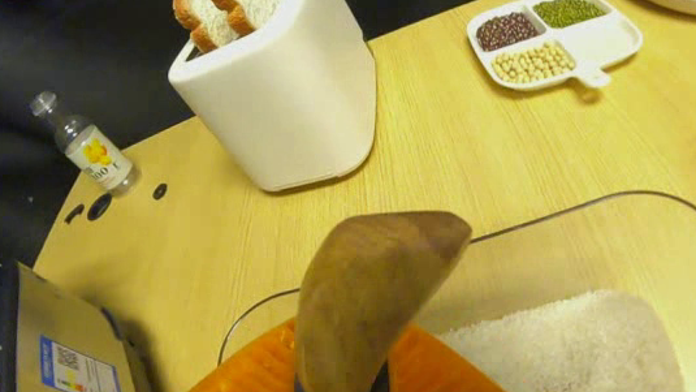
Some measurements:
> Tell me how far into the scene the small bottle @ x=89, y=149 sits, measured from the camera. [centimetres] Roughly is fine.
46 centimetres.
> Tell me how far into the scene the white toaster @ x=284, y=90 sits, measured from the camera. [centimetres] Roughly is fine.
29 centimetres.
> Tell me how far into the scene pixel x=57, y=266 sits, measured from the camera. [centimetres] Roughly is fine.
50 centimetres.
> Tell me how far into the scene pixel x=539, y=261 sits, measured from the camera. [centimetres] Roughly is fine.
25 centimetres.
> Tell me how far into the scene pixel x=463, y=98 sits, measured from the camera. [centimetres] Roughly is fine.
37 centimetres.
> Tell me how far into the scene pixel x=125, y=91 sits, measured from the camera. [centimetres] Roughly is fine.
58 centimetres.
